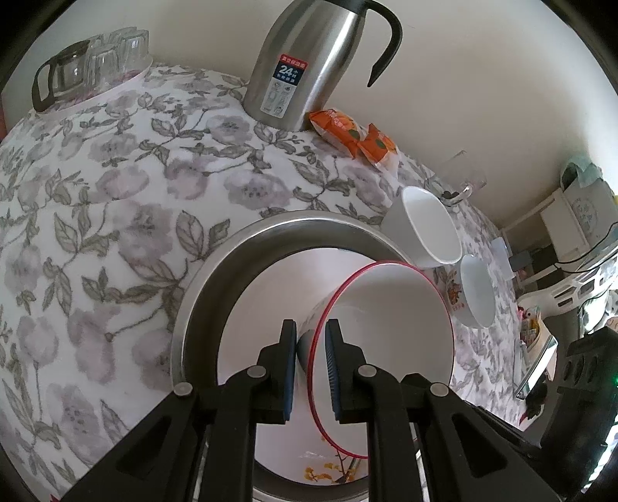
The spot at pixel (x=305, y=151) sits thirty-one centimetres from the camera.
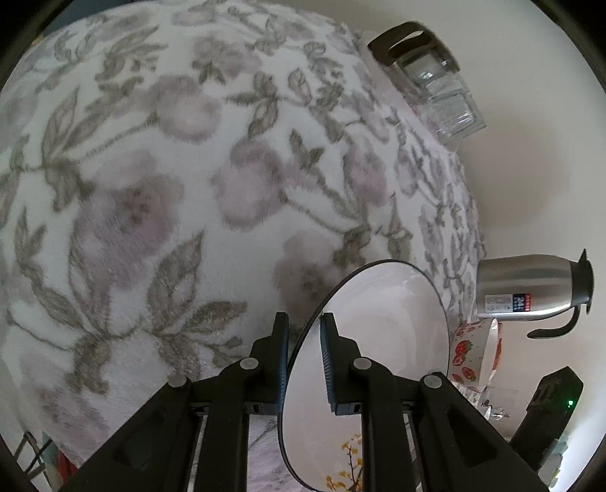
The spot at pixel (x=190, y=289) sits eleven centimetres from the camera.
